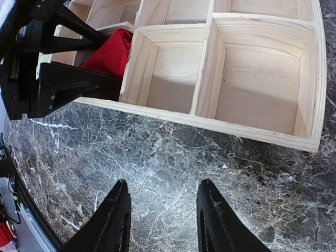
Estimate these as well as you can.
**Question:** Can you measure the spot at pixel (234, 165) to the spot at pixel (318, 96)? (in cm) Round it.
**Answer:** 9 cm

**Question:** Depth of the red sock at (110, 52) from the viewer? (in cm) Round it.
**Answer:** 16 cm

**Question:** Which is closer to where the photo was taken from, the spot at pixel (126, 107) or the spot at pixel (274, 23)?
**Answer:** The spot at pixel (274, 23)

